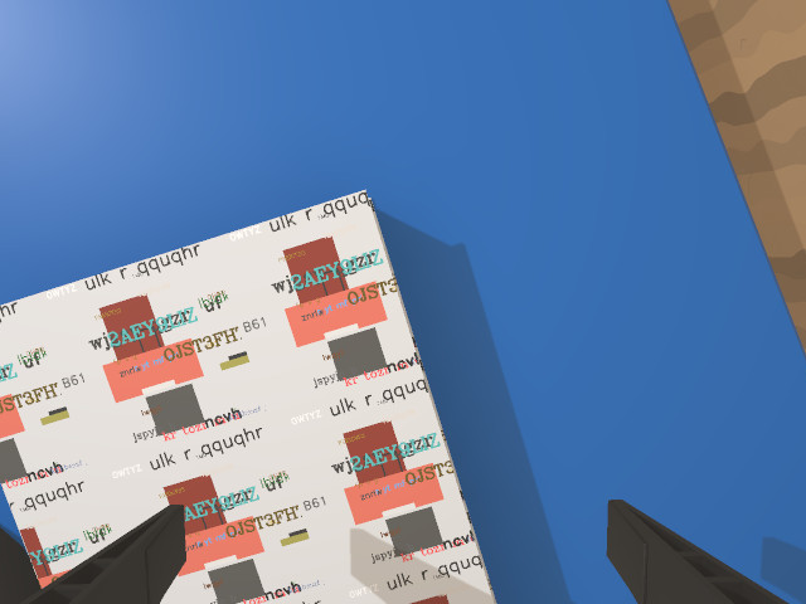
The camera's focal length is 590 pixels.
For the book at (231, 419), what's the left/right correction for the gripper?
Options: left 5.0 centimetres | right 5.0 centimetres
-> left 5.0 centimetres
For alignment with the point at (792, 108), what lateral step should the arm take?
Options: left 15.0 centimetres | right 15.0 centimetres
-> right 15.0 centimetres
Should the TCP slide left or right to align with the point at (525, 176)?
Options: right | left
-> right
From the fingertips, how far forward (along the gripper axis) is the book at (231, 419)?
Options: 5.7 centimetres | 3.8 centimetres | 1.8 centimetres | 2.6 centimetres
-> 3.8 centimetres
I need the approach-axis distance from the fingertips to the point at (525, 176).
Options: 4.3 centimetres | 6.8 centimetres | 2.8 centimetres | 10.7 centimetres
-> 6.8 centimetres
How far must the jaws travel forward to reach the level of the point at (792, 108)?
Options: 9.3 centimetres | 5.1 centimetres | 17.2 centimetres
-> 9.3 centimetres
